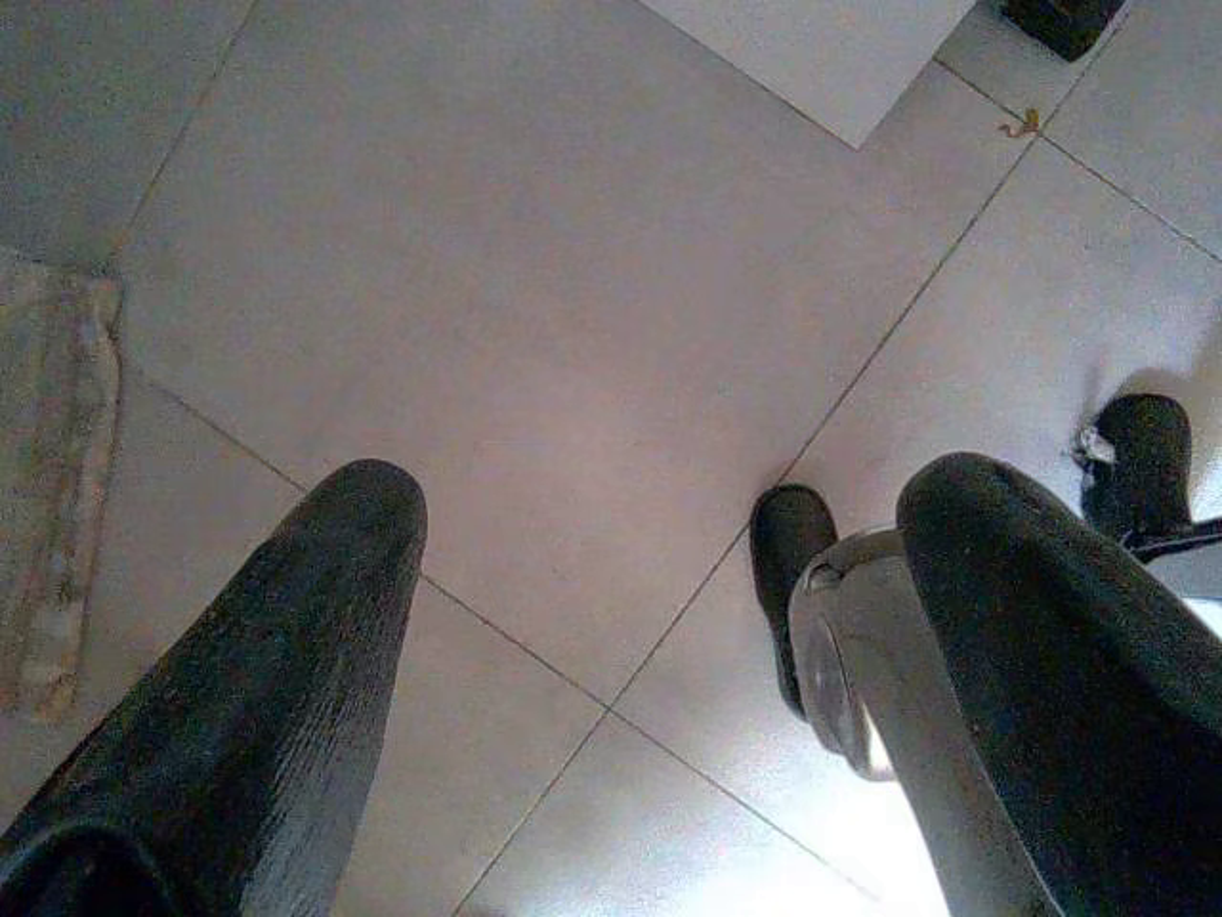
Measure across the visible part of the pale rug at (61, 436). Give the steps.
Physical span ~ 38.8 cm
Edges: (61, 270), (61, 717)
Span in pixels = 717 - 270 = 447 px
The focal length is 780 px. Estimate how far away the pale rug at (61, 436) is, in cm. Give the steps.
Distance from the camera = focal length * physical span / span in pixels = 780 * 38.8 / 447 = 67.7 cm
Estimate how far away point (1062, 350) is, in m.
0.583
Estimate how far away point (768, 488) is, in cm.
61.0
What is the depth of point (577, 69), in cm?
60.0
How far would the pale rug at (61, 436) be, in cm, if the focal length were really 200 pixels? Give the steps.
Distance from the camera = focal length * physical span / span in pixels = 200 * 38.8 / 447 = 17.4 cm
